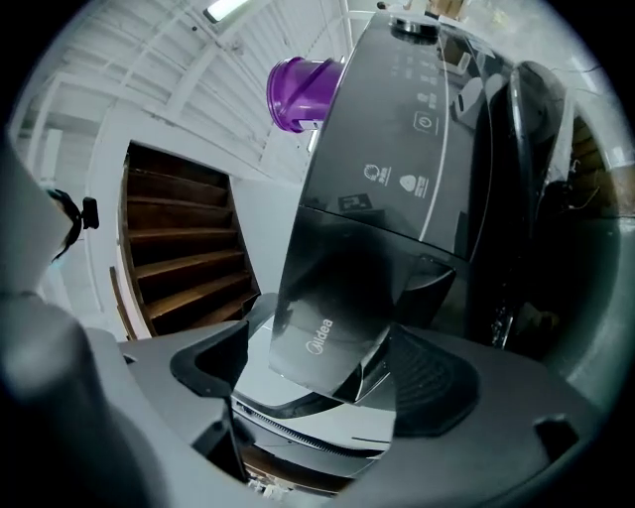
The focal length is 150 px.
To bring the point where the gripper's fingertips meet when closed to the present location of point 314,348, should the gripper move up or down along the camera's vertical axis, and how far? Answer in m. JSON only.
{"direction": "down", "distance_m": 0.038}

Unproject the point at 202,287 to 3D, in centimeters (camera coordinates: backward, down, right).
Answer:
(-116.0, 29.8, -106.0)

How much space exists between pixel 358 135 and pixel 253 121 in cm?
253.8

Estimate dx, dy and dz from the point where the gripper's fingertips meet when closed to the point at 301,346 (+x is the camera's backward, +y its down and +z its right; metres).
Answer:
(-0.030, 0.039, -0.011)

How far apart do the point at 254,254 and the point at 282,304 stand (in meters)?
1.700

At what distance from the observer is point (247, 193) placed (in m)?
1.655

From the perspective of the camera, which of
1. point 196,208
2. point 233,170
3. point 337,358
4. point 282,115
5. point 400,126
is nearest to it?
point 400,126

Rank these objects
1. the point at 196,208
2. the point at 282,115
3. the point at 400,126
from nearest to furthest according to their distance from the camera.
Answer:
1. the point at 400,126
2. the point at 282,115
3. the point at 196,208

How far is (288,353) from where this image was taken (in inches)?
5.73

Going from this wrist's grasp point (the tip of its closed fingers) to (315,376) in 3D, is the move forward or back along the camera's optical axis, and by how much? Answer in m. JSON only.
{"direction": "forward", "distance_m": 0.035}

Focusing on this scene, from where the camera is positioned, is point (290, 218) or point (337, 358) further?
point (290, 218)

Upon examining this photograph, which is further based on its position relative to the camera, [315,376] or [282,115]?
[282,115]

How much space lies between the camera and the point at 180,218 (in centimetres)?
104.6

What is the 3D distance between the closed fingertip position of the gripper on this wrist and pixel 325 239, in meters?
0.065

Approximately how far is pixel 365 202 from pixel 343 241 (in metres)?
0.032

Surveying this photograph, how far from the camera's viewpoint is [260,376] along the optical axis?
345mm

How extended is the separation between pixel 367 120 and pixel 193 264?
1.483 metres

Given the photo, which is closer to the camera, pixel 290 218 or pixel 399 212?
pixel 399 212

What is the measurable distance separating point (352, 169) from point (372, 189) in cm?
2.1

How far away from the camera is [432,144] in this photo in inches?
3.11

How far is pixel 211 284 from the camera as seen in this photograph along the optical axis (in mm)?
1258

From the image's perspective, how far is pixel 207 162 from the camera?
3.881 feet

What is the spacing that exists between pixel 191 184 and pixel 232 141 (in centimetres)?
85.4

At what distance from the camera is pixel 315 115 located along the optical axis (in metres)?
0.213

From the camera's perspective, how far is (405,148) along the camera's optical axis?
0.086 m

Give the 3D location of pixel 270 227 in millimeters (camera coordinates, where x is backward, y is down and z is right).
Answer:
(-1630, -302, -548)

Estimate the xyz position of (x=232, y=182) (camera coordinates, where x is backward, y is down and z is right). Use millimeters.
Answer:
(-1635, -911, -1087)
